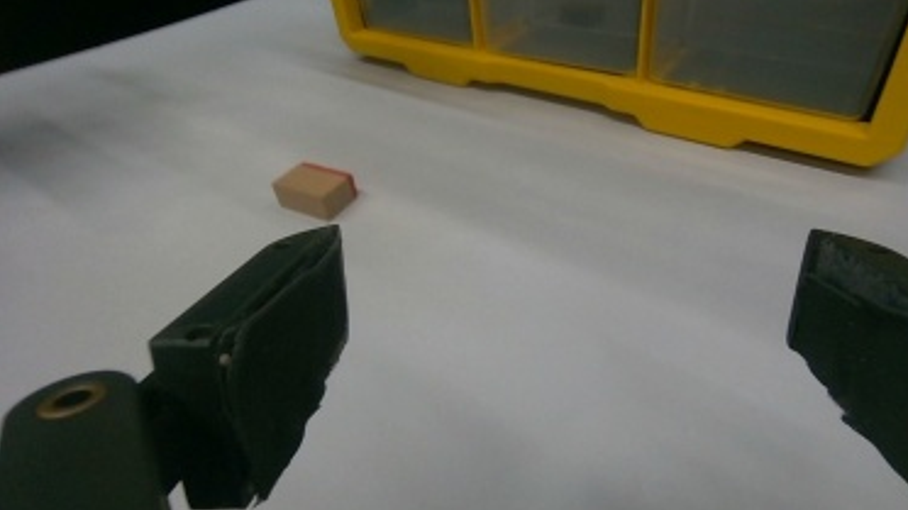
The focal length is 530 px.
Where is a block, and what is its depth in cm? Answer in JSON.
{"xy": [316, 189], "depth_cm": 26.7}
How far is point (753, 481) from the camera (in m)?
0.15
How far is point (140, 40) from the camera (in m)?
0.53
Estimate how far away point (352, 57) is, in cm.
45.0
